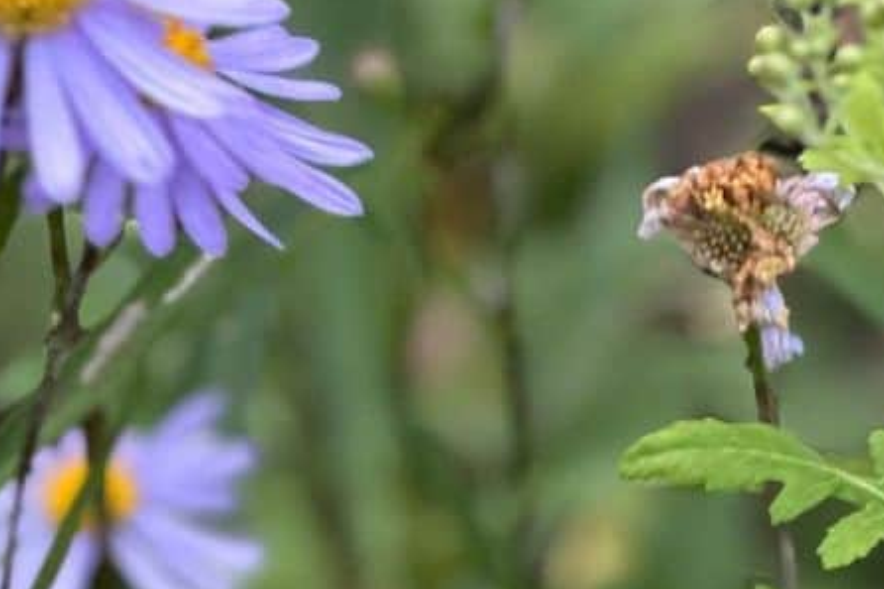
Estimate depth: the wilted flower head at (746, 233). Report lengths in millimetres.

367 mm.

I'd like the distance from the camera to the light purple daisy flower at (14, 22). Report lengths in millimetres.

331 mm.

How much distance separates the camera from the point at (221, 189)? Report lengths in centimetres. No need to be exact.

34 cm.

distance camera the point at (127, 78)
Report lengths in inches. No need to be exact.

13 in.

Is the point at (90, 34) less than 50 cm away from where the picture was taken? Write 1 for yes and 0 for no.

1

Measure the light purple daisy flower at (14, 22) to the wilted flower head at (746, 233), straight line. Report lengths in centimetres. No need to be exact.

7 cm.

